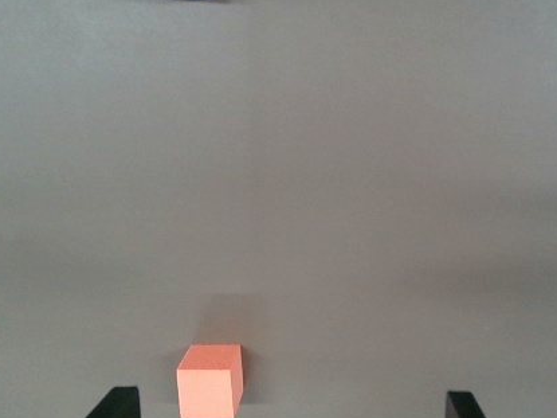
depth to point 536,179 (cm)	54.0
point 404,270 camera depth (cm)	58.1
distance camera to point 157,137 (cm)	57.5
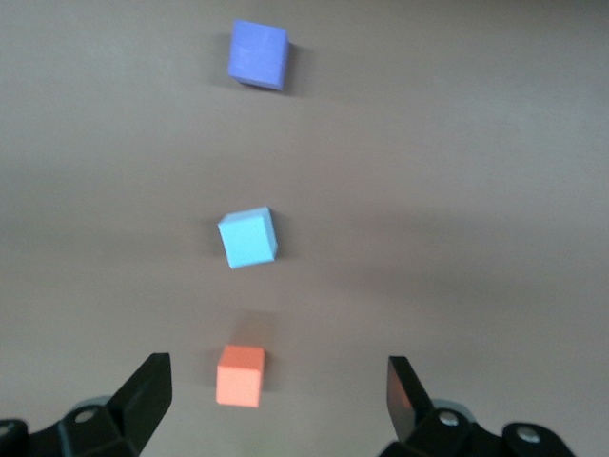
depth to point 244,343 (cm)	58.3
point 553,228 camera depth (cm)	53.6
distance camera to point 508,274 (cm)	55.4
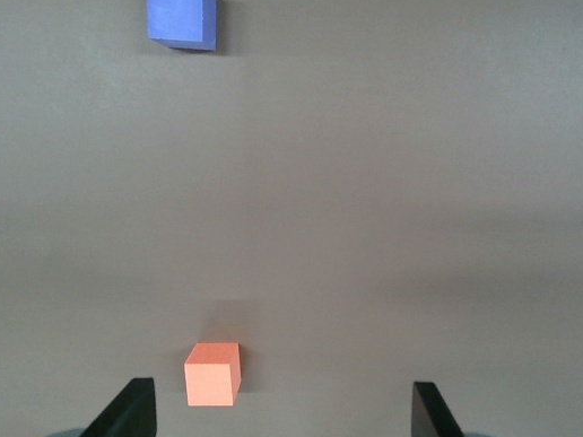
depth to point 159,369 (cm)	63.7
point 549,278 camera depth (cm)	56.9
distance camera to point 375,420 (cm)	63.4
